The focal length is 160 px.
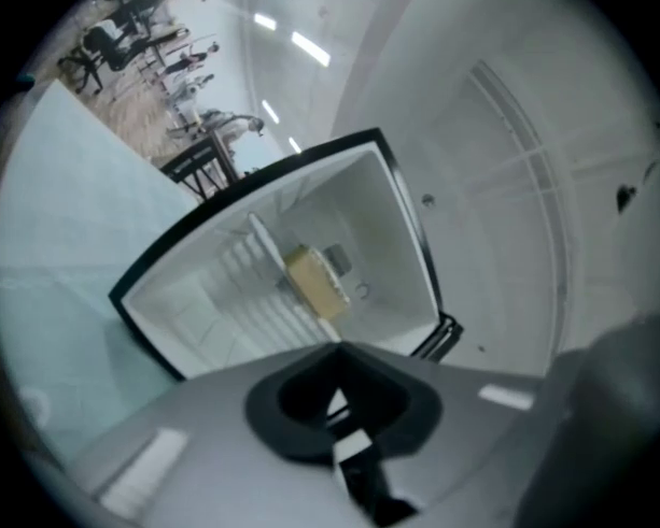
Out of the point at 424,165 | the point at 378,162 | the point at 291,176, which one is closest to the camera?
the point at 291,176

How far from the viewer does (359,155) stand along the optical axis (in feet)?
0.66

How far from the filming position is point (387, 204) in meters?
0.24

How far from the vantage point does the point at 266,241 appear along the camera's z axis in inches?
8.41

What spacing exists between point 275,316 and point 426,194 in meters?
2.71

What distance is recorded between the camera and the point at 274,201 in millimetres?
213

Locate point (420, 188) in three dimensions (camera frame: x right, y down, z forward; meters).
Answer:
(1.424, -1.198, 2.221)

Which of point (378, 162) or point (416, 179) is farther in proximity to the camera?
point (416, 179)

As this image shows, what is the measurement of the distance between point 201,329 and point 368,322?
379 millimetres

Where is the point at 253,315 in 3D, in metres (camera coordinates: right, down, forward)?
(-0.193, 0.131, 0.381)

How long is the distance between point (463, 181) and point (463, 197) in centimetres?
22.5

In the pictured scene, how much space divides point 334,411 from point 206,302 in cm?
34.9

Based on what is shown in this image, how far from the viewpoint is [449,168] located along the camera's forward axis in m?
1.66

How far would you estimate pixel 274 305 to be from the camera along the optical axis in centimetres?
39.4

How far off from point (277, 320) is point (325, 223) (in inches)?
11.04

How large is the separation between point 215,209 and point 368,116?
74.14 inches

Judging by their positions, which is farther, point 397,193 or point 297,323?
point 297,323

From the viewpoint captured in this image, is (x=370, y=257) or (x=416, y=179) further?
(x=416, y=179)

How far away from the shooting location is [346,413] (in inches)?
9.72

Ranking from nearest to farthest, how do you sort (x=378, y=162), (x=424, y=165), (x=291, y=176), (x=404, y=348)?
(x=291, y=176), (x=378, y=162), (x=404, y=348), (x=424, y=165)

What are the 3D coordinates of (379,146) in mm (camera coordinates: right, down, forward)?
(71, -170, 198)

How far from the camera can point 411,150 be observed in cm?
191.7

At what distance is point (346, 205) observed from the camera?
33.3 cm
